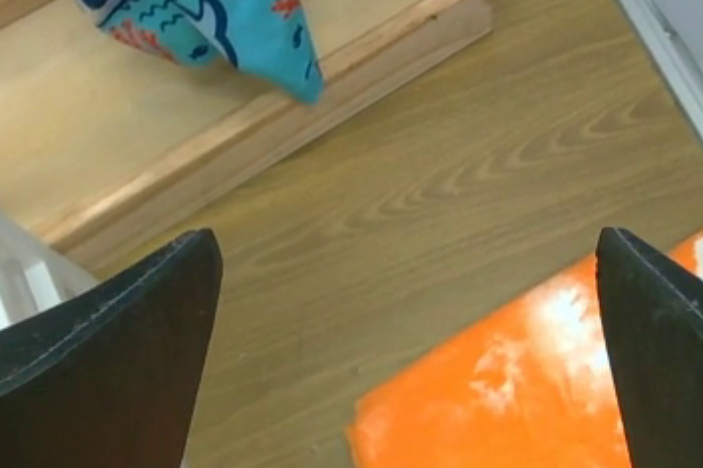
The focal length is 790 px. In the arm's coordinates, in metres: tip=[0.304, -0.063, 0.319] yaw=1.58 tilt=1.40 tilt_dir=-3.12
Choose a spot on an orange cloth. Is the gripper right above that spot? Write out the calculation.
Orange cloth: pixel (490, 451)
Where the gripper would land: (479, 460)
Error right in the image ≈ 0.006 m
Error up in the image ≈ 0.004 m
Image right, in the arm's axes = (cos(yaw), sin(yaw)) = (cos(1.58), sin(1.58)) = (-0.009, 1.000)
Image up, in the arm's axes = (-sin(yaw), cos(yaw)) = (-1.000, -0.009)
Move = error right · image right + error up · image up = 0.006 · (-0.009, 1.000) + 0.004 · (-1.000, -0.009) = (-0.004, 0.006) m
Goal = tip + move = (0.304, -0.063) + (-0.004, 0.006) = (0.300, -0.057) m
Distance to move = √((-0.004)² + 0.006²) = 0.007 m
Lined up (within 0.02 m)? 0.007 < 0.02, so yes
